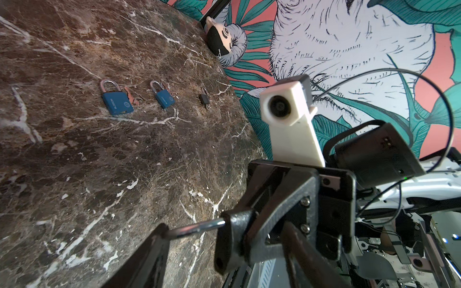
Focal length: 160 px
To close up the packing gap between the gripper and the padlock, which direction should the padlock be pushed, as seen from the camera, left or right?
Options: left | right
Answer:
right
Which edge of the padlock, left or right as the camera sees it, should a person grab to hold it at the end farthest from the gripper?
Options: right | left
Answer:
left
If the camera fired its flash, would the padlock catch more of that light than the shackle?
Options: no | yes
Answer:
no
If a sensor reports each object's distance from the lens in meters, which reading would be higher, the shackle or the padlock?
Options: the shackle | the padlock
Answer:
the padlock
